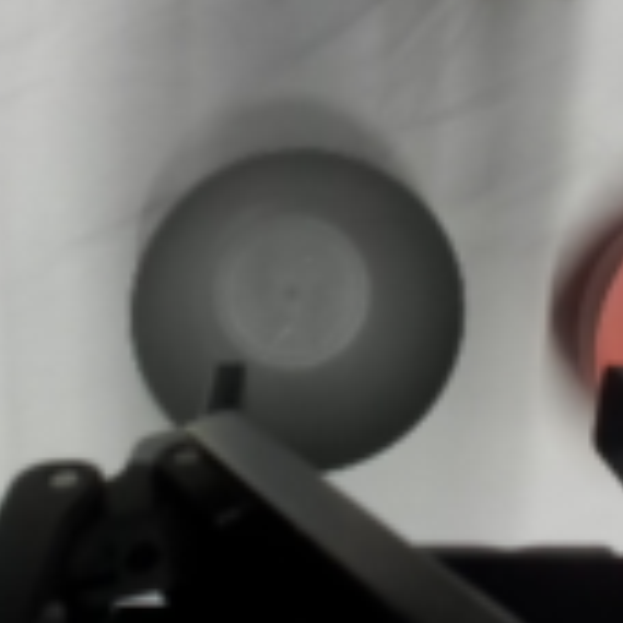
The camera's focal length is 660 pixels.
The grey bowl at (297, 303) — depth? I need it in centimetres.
around 40.0 cm
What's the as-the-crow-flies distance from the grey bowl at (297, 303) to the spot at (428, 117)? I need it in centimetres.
around 13.4 cm
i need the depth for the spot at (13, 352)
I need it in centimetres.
around 39.2 cm
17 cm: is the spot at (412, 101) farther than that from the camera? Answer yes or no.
yes
